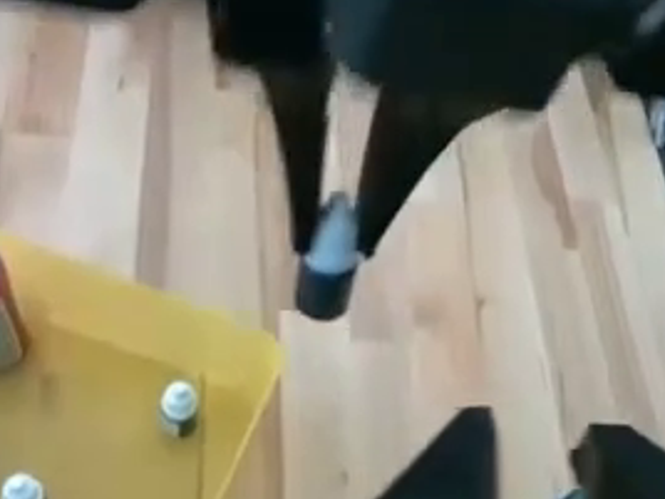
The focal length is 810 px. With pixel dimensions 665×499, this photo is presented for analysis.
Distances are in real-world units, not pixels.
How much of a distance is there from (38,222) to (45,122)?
3.13 inches

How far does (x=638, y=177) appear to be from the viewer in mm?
637

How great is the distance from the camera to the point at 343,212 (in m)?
0.253

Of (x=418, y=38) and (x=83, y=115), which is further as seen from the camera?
(x=83, y=115)

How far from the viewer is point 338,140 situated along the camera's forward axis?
59.6 cm

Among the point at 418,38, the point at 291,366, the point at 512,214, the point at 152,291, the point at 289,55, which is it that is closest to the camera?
the point at 418,38

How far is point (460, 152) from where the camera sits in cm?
61.9

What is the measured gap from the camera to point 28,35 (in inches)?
24.18

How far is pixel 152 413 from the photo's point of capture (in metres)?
0.473

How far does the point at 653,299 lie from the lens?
1.865 feet

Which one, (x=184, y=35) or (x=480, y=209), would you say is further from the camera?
(x=184, y=35)

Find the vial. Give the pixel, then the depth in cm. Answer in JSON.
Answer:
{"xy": [326, 284], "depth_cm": 26.1}

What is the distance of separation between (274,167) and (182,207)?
2.79 inches

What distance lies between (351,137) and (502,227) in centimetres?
12.8

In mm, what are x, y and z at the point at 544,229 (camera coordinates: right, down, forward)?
(159, -15, 589)

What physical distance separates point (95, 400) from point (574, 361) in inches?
11.83

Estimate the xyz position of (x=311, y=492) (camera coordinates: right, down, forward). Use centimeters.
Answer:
(-1.1, 13.8, 45.7)

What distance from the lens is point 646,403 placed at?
0.518 meters
